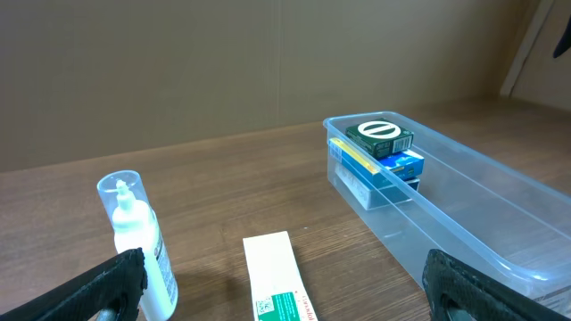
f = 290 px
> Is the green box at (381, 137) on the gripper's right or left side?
right
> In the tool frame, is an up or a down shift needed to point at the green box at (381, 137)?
down
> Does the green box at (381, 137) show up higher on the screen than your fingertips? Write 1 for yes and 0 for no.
1
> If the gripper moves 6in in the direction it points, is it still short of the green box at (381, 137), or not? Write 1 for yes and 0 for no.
1
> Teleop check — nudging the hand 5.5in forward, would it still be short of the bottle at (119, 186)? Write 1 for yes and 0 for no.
0
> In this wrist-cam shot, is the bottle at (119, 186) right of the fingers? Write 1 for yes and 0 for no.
0
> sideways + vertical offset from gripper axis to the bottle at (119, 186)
left by 4.8in / down by 1.4in
